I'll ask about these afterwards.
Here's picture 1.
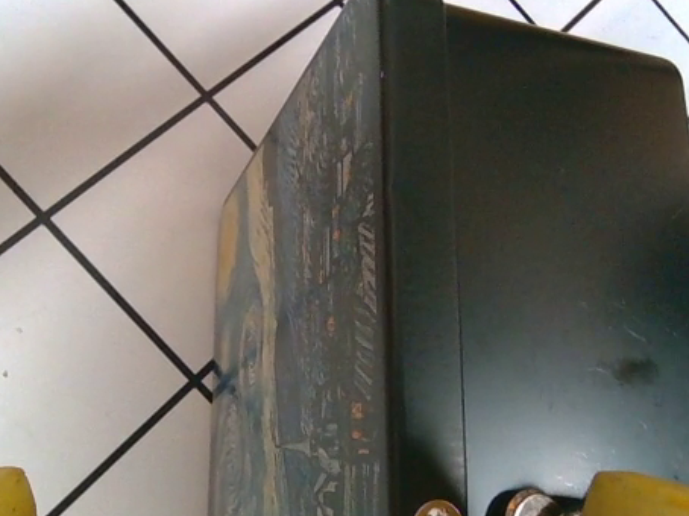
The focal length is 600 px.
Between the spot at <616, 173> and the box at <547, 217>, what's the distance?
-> 1.0 inches
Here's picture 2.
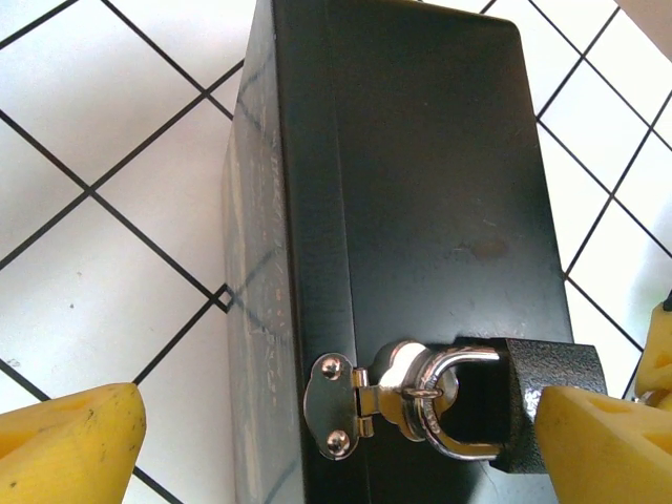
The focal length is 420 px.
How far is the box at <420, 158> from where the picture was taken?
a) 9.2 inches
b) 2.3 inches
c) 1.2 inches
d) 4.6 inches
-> d)
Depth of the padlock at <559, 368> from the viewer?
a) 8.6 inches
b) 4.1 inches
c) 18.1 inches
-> b)
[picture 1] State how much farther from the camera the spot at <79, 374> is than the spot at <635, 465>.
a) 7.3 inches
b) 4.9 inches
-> b)
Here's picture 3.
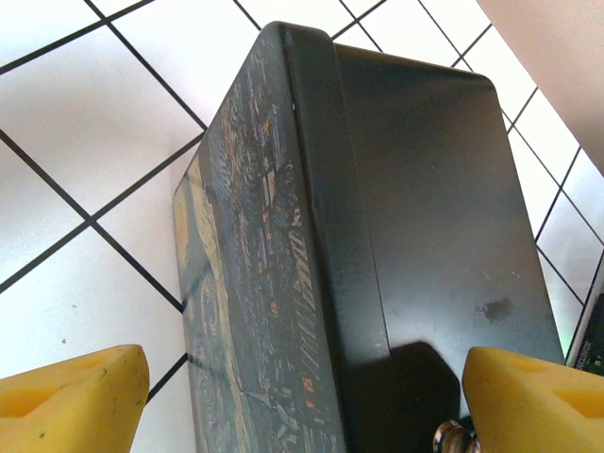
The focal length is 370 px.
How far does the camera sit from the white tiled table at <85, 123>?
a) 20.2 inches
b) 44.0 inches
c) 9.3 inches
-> c)
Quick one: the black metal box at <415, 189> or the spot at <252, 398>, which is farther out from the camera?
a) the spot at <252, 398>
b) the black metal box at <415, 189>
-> a)
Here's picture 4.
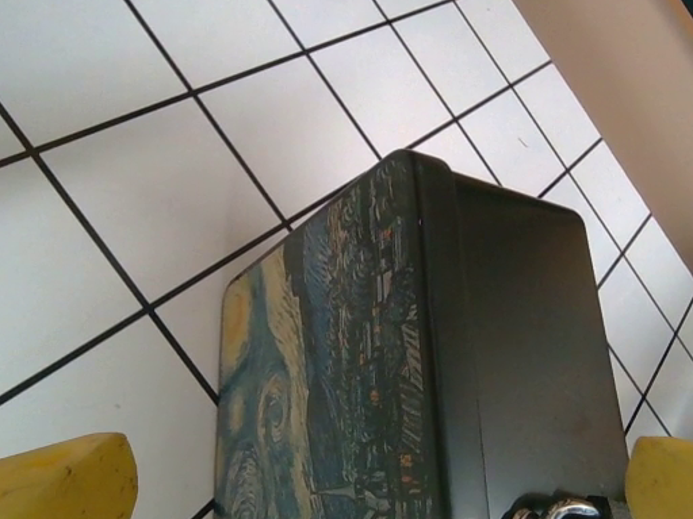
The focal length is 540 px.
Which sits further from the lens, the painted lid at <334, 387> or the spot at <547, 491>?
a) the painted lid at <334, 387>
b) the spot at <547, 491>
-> a)
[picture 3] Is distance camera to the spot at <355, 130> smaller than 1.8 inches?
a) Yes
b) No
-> b)
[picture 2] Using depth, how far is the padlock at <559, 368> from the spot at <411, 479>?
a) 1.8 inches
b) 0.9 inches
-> a)
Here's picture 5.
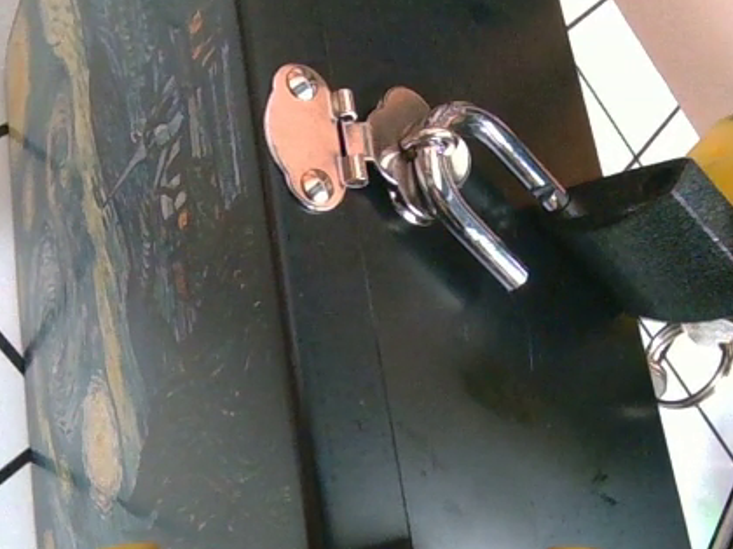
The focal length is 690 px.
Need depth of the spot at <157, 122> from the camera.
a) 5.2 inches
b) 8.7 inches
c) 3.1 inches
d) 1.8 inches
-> a)
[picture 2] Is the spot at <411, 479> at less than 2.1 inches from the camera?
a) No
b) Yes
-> a)
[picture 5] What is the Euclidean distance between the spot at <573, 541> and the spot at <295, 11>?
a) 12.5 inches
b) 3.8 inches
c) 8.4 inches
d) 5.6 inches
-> b)
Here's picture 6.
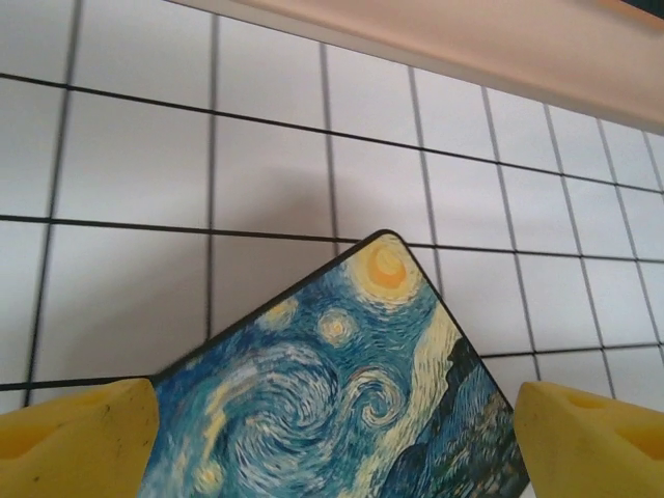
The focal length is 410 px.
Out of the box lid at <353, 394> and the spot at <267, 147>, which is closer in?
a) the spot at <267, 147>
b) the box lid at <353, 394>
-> b)
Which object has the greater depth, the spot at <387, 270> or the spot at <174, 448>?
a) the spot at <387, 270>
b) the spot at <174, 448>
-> a)
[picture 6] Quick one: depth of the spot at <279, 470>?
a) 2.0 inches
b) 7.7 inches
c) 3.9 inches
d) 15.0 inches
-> b)
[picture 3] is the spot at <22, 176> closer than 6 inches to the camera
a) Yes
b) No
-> b)
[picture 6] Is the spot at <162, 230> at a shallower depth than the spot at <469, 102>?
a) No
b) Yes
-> b)
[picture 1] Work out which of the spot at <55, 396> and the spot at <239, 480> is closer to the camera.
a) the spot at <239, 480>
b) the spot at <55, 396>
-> a)
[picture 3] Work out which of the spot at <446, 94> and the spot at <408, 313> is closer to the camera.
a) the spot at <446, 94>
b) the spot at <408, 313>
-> b)
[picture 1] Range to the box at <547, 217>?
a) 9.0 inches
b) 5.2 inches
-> b)
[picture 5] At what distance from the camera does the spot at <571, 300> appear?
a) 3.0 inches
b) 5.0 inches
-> b)
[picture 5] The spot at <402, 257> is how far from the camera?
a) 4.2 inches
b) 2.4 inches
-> a)
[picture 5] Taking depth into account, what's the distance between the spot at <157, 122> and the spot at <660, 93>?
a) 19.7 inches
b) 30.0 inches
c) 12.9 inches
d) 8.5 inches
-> a)
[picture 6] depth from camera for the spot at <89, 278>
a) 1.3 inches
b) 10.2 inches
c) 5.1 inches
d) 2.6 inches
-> b)
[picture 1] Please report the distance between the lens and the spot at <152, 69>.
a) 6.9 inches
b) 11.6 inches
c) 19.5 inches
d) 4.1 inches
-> b)
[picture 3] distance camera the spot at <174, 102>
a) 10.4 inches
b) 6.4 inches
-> a)
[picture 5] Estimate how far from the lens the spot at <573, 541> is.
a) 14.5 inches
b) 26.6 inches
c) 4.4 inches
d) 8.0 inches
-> c)
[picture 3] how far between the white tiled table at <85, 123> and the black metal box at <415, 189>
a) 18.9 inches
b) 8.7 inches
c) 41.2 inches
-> b)
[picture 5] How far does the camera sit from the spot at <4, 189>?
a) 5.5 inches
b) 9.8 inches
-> b)
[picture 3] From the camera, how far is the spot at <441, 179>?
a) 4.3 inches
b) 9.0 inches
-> a)
